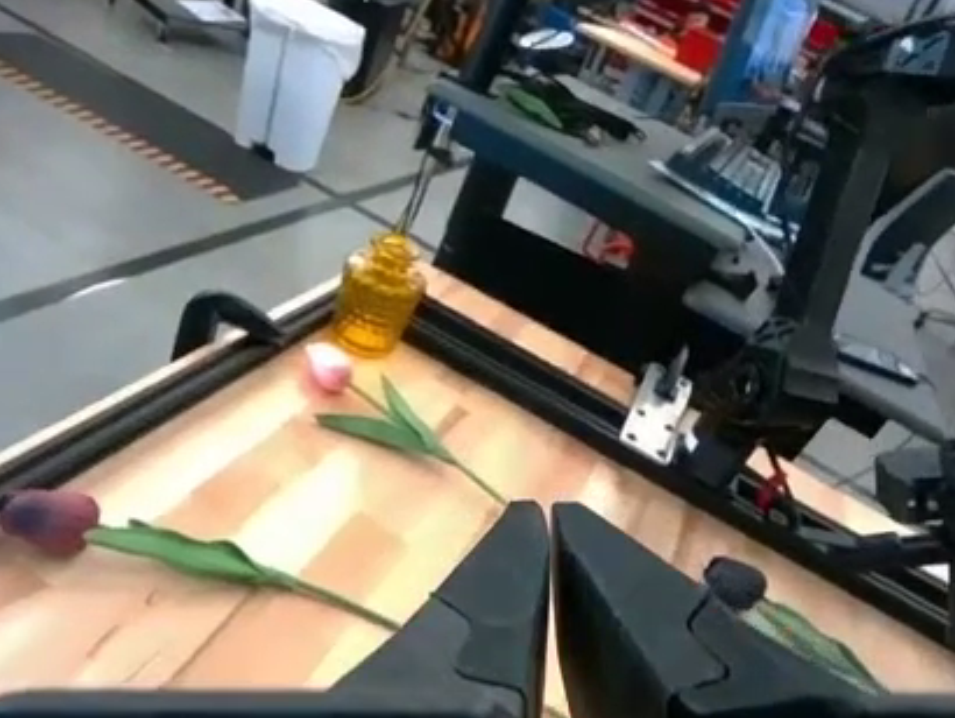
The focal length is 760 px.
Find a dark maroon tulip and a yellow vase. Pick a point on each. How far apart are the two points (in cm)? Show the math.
Dark maroon tulip: at (47, 518), depth ≈ 38.1 cm
Yellow vase: at (378, 297), depth ≈ 65.5 cm
Difference in the image plane ≈ 19.9 cm
Depth difference = 65.5 - 38.1 = 27.4 cm
Straight-line distance = √(difference in the image plane² + depth difference²) = √(19.9² + 27.4²) = 33.9 cm
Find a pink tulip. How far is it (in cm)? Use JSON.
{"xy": [327, 357], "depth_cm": 59.8}
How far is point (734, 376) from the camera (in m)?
0.640
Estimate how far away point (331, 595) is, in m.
0.444
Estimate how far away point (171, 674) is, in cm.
37.0
